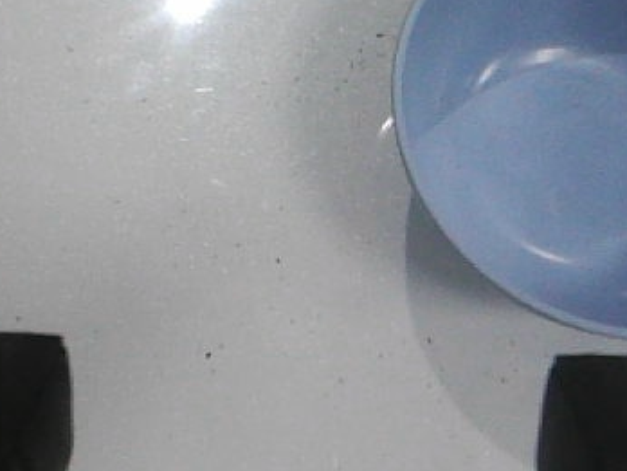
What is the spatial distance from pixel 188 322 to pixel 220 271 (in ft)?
0.06

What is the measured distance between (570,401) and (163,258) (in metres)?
0.21

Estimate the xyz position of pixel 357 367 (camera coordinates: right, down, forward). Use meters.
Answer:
(0.014, 0.042, 0.287)

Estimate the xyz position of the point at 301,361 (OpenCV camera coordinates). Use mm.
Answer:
(-4, 41, 286)

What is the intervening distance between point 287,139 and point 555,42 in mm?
101

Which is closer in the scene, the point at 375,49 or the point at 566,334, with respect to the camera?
the point at 566,334

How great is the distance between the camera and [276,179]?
0.30 m

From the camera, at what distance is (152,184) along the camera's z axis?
300 millimetres

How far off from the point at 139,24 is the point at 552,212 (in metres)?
0.16

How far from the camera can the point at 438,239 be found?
0.30 meters

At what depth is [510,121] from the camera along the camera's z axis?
0.31m

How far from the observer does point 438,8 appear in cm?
26.7

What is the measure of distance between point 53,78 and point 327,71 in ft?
0.32

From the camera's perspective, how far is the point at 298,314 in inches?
11.42

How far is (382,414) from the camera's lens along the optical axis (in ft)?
0.93

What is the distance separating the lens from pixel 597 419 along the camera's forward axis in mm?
96

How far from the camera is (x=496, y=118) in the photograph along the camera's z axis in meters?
0.31

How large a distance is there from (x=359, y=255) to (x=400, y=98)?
6.6cm

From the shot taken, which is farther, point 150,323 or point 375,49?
point 375,49

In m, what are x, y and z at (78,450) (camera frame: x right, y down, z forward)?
(-0.073, 0.066, 0.278)
